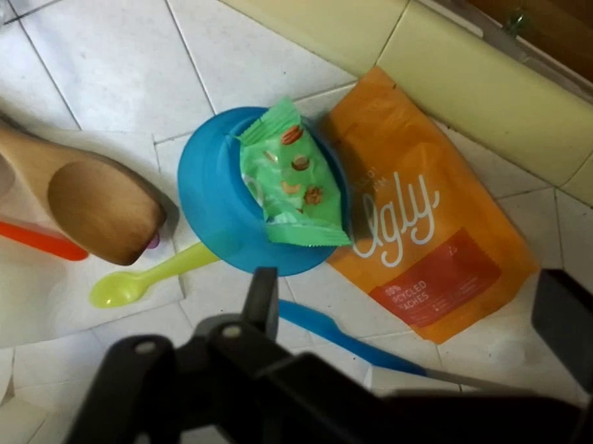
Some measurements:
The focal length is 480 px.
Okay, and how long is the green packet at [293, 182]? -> 94 mm
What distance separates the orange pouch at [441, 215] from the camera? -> 328 mm
